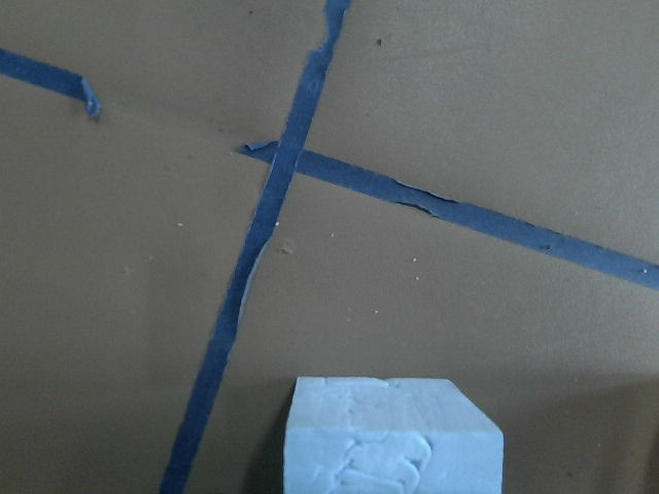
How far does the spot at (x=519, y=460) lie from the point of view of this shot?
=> 192 mm
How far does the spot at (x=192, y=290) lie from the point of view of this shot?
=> 192 mm
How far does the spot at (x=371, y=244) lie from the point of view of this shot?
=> 194 mm
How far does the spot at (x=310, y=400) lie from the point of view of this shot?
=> 159 mm
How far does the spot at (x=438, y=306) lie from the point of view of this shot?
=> 194 mm
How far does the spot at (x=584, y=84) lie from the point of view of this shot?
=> 198 mm
